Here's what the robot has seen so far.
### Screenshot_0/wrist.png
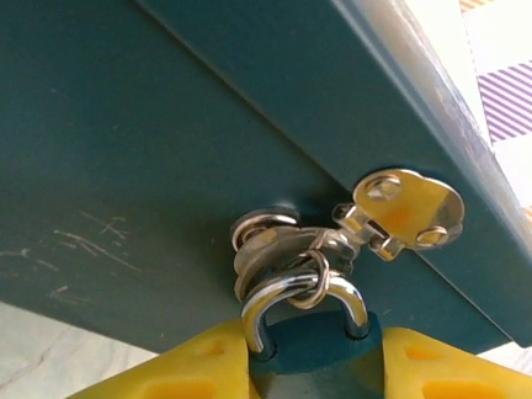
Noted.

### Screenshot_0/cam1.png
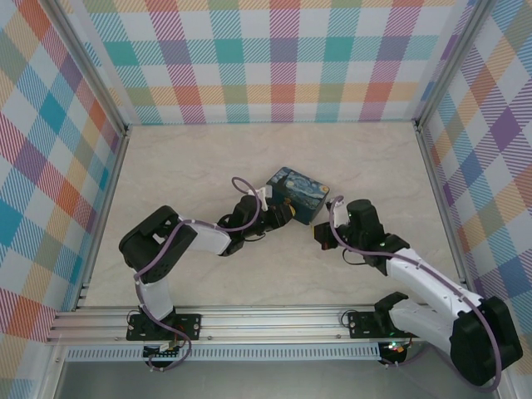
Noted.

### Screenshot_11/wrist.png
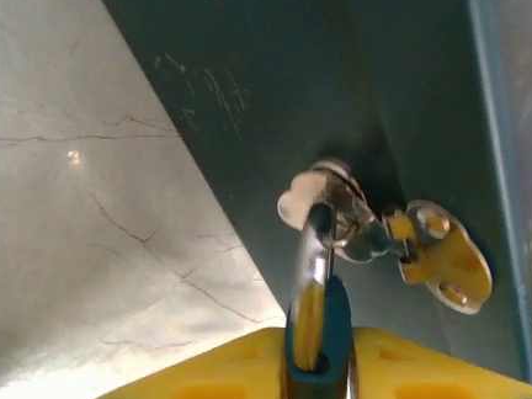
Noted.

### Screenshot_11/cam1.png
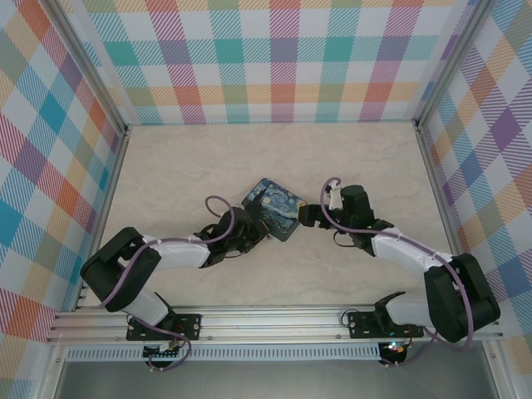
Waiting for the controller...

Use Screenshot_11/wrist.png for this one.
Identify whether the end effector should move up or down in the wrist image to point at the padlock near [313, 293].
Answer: up
